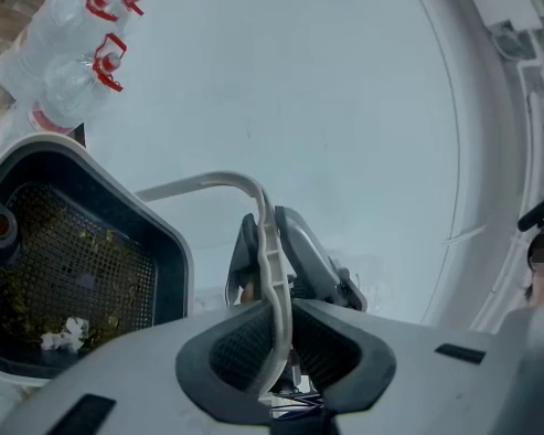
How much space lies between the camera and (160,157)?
0.563 metres

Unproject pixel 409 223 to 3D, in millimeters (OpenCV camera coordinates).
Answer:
(678, 26, 679)

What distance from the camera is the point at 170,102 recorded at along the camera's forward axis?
1.682ft

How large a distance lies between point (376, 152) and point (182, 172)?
0.777 metres

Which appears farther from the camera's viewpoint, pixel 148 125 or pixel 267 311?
pixel 148 125

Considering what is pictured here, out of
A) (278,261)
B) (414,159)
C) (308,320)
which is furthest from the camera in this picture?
(414,159)

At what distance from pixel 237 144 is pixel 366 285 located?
86.9 centimetres

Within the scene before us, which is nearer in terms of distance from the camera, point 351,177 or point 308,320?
point 308,320

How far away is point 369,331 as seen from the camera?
60 mm

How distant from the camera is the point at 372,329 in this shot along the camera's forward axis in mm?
62

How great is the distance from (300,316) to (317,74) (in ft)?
2.504

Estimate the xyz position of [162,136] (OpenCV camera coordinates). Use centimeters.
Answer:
(-42.1, -31.5, 54.4)

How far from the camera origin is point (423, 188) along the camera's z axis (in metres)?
0.640

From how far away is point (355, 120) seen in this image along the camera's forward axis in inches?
22.25

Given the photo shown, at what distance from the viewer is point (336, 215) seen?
652mm

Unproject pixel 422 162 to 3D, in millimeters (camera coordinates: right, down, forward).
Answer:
(710, -265, 611)

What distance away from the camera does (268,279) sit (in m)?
0.105

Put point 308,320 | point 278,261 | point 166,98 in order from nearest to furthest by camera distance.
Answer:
1. point 308,320
2. point 278,261
3. point 166,98

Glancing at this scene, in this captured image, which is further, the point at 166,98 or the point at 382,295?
the point at 382,295

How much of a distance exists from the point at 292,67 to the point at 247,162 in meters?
0.413

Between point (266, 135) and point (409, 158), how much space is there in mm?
646

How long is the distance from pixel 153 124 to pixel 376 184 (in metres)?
0.938

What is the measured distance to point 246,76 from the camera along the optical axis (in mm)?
510
